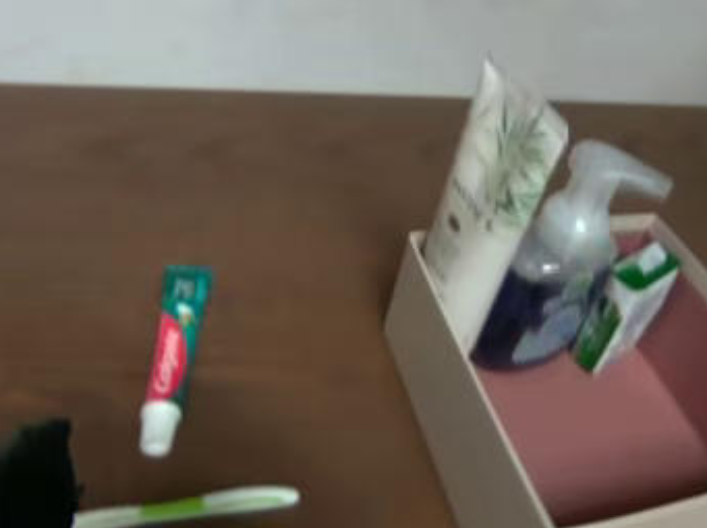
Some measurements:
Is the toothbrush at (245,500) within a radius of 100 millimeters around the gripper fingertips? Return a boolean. false
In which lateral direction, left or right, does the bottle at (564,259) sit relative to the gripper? Relative to my fingers, the bottle at (564,259) is on my right.
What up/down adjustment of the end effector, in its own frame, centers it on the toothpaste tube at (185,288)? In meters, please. For the arm to point straight at the toothpaste tube at (185,288), its up/down shift in the gripper's own frame is 0.18 meters down.
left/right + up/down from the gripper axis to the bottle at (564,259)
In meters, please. The in-plane displacement from the gripper axis to the bottle at (564,259) amounts to 0.11 meters right and 0.13 meters down.
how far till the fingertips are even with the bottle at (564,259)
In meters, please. Along the tool axis, the bottle at (564,259) sits beyond the tool tip by 0.27 meters.
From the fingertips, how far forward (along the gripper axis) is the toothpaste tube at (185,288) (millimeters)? For the fingertips to be even with the toothpaste tube at (185,288), the arm must advance 311 millimeters.
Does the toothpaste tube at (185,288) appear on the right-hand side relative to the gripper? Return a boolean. false
